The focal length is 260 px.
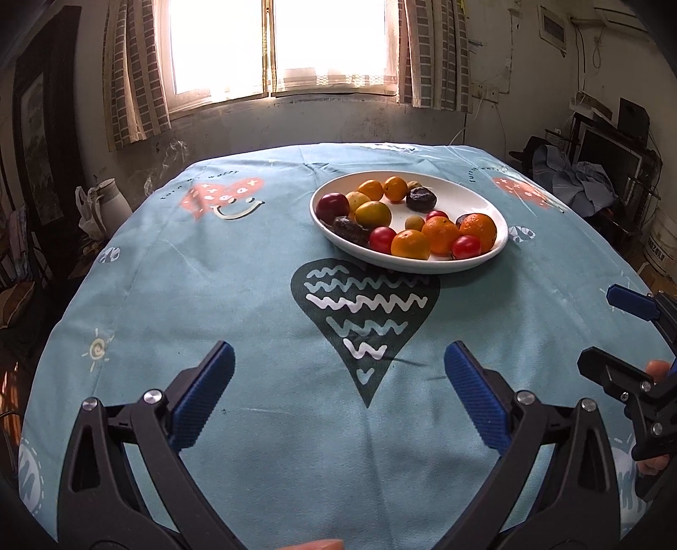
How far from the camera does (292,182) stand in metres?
0.410

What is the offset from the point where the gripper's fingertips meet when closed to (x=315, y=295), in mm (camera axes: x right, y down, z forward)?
(-20, -10, 100)

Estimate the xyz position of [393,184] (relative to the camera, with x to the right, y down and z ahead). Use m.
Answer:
(0.079, -0.121, 0.356)

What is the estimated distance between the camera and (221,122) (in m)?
0.908

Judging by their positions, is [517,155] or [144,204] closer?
[144,204]

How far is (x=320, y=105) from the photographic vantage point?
0.939 m

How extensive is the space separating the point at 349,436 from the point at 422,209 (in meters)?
0.298

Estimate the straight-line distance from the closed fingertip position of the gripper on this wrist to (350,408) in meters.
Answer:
0.065

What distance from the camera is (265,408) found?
153 millimetres

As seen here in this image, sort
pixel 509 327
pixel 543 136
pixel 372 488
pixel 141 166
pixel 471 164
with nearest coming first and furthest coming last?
1. pixel 372 488
2. pixel 509 327
3. pixel 471 164
4. pixel 141 166
5. pixel 543 136

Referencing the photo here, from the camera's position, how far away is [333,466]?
125mm

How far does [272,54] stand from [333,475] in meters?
1.187

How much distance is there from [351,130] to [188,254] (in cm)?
98.3

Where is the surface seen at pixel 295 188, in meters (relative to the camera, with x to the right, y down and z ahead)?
(-0.068, -0.127, 0.396)

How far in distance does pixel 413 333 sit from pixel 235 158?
1.941ft

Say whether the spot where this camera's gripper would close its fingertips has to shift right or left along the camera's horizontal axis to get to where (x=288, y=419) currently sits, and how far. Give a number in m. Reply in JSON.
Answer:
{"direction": "left", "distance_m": 0.033}

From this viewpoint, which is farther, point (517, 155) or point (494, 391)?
point (517, 155)

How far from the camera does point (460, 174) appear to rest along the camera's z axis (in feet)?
1.461

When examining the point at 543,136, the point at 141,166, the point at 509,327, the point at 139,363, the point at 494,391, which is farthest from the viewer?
the point at 543,136

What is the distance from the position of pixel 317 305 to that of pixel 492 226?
0.203m

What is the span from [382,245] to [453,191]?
0.675 ft

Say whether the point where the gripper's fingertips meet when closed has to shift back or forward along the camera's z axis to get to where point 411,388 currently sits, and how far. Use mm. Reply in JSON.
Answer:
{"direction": "forward", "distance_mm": 37}

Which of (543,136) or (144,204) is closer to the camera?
(144,204)

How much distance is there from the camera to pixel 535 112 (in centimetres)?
93.5

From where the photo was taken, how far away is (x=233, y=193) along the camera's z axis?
385 mm

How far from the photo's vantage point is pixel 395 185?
0.355 metres

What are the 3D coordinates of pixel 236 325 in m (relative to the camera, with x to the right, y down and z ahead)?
(-0.086, 0.048, 0.205)
